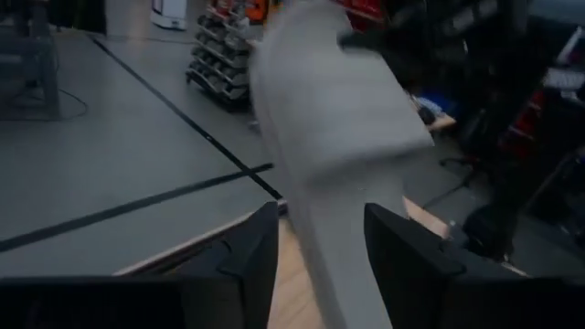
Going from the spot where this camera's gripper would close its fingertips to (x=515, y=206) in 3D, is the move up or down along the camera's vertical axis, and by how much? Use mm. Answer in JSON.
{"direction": "down", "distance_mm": 60}

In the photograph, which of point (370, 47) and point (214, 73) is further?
point (214, 73)

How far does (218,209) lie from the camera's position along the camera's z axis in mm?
1983

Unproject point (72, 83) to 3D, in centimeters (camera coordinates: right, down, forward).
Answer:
(-220.0, -82.8, 290.3)

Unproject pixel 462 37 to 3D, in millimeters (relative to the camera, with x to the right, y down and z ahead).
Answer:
(142, -110, 248)

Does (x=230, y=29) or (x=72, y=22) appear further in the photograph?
(x=72, y=22)

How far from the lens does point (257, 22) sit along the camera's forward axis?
3042mm

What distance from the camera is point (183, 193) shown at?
2.038 metres

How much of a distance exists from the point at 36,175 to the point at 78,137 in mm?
519

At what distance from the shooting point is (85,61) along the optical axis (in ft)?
11.320

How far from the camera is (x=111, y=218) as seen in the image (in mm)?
1669

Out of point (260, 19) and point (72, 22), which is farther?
point (72, 22)

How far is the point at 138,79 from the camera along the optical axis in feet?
11.318

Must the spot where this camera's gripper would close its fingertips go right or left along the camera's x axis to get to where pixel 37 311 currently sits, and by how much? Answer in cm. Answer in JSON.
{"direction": "left", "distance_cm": 4.2}

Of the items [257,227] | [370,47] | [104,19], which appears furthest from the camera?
[104,19]

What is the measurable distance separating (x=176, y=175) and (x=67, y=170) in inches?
26.26

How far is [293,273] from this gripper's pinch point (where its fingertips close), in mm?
485

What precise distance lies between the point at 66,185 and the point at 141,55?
9.929 ft

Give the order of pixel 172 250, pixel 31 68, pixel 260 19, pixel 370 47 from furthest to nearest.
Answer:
pixel 260 19 → pixel 31 68 → pixel 172 250 → pixel 370 47

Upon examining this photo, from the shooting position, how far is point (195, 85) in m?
3.801

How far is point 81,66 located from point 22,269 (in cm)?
283.7

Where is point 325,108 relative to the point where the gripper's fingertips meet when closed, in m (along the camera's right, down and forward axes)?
(0.010, -0.058, 0.084)

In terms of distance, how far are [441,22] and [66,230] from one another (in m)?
1.889

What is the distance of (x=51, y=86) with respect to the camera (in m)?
2.247

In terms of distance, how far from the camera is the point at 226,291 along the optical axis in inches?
2.02

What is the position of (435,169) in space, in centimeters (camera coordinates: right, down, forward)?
(166.3, 2.8, 347.8)

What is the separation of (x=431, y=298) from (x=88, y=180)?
2.261 metres
